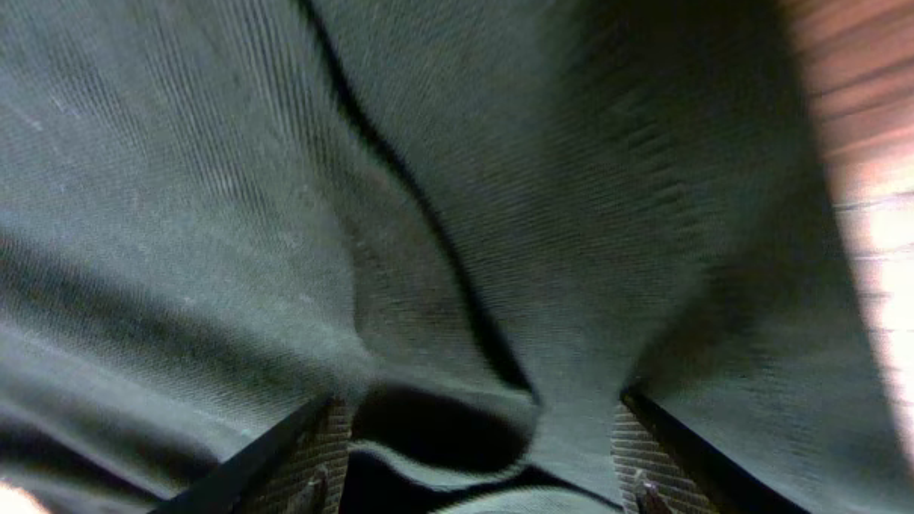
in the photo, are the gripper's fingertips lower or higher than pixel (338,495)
higher
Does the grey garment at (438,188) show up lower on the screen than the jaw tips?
no
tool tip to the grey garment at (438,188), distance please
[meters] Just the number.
0.048
